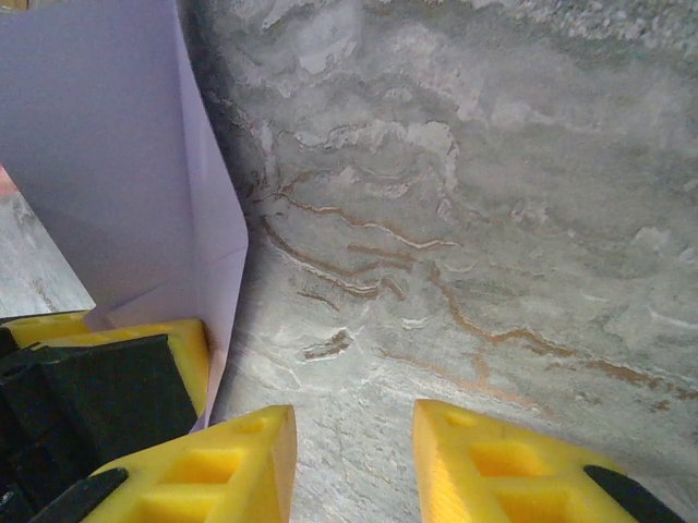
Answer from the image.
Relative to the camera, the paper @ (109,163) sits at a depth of 16.1 cm.
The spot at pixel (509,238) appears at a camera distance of 9.6 cm.
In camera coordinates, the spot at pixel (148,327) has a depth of 16.3 cm.
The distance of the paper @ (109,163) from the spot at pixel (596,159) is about 16.2 cm.
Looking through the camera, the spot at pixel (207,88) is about 15.5 cm away.
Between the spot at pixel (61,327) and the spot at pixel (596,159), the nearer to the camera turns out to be the spot at pixel (596,159).
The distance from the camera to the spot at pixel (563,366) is 9.4 cm.
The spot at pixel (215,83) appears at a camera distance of 15.1 cm.
